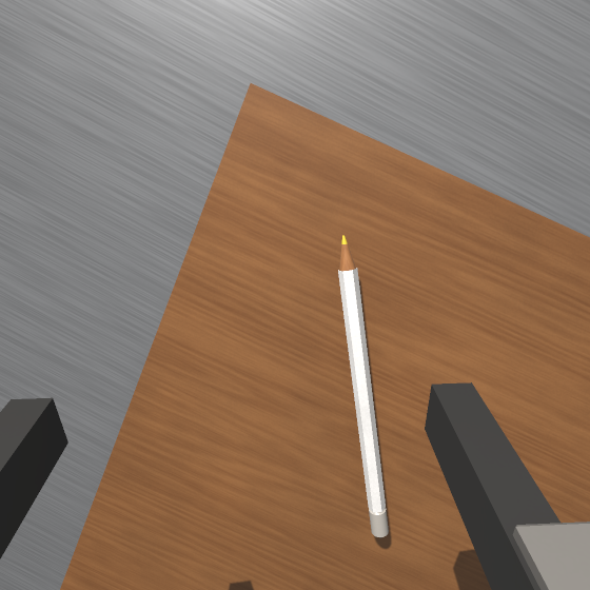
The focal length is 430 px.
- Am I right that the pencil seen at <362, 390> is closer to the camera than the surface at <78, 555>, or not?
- Yes
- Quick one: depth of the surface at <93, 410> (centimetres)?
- Roughly 20.3 cm.
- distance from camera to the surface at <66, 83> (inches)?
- 6.7 in, roughly.
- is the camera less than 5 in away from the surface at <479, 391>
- No
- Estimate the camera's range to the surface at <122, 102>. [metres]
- 0.170 m.
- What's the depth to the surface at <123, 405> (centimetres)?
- 20.1 cm, roughly.
